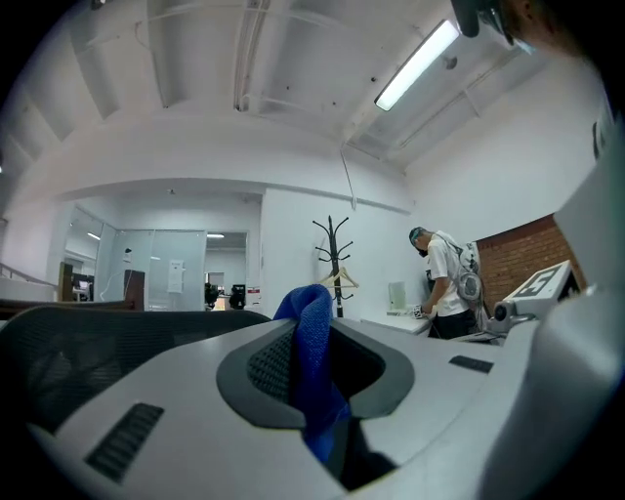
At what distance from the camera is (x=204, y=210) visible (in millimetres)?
2788

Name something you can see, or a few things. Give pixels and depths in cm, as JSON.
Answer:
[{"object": "cloth", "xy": [311, 361], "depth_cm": 7.6}]

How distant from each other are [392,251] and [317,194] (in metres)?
1.20

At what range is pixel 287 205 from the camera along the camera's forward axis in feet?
4.72

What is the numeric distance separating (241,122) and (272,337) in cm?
232.2

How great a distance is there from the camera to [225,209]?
9.743ft

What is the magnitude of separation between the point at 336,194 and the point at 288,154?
73.9 centimetres

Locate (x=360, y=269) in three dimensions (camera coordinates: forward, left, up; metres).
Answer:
(1.549, -0.542, -0.230)

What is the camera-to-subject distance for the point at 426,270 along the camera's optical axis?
6.421ft

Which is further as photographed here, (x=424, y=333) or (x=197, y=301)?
(x=197, y=301)

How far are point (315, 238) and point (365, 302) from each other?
85.9 centimetres

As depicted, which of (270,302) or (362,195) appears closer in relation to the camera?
(270,302)

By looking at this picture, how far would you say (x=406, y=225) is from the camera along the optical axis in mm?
2080

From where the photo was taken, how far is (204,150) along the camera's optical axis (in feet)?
3.94

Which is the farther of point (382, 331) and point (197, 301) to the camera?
point (197, 301)

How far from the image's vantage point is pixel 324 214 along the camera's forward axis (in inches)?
61.57

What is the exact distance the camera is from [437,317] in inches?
36.97

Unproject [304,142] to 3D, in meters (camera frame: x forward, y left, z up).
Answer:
(1.704, 0.088, 1.398)
